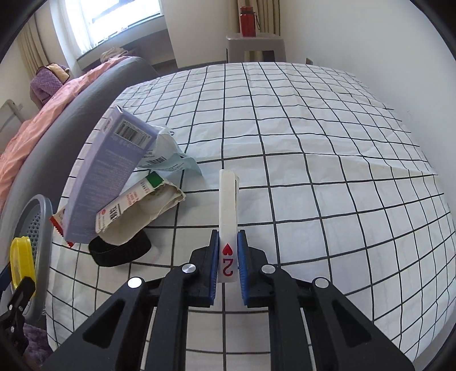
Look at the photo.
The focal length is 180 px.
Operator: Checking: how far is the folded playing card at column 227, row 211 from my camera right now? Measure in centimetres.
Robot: about 12.6 cm
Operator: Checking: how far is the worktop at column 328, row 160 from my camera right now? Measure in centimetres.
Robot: about 18.0 cm
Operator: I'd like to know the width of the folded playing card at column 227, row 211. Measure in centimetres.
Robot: about 1.3 cm
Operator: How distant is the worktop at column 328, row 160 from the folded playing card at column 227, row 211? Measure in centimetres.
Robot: about 13.9 cm
